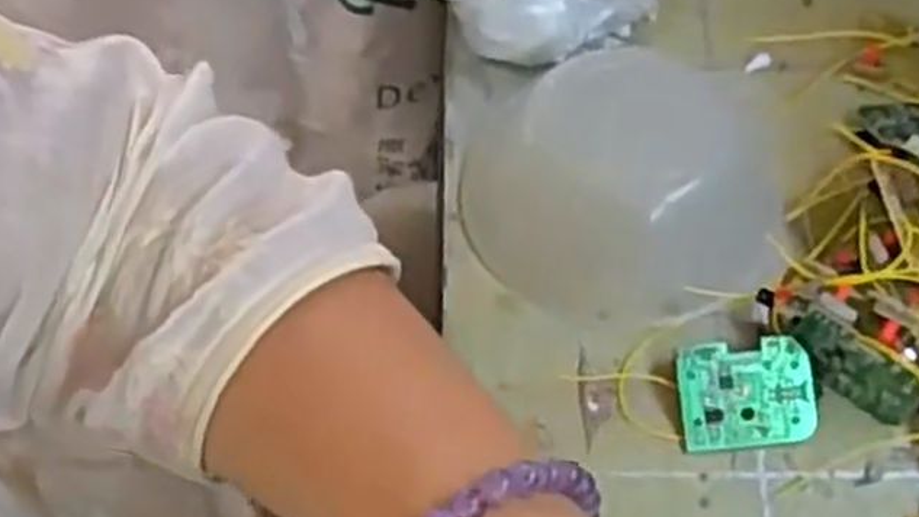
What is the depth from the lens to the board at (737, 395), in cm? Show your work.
Edges: (675, 392), (816, 392)
Actual size across the view: about 4.5 cm
Size in the image = 816 - 675 = 141 px
Focal length: about 1150 px
Distance = focal length * actual size / size in the image = 1150 * 4.5 / 141 = 36.7 cm
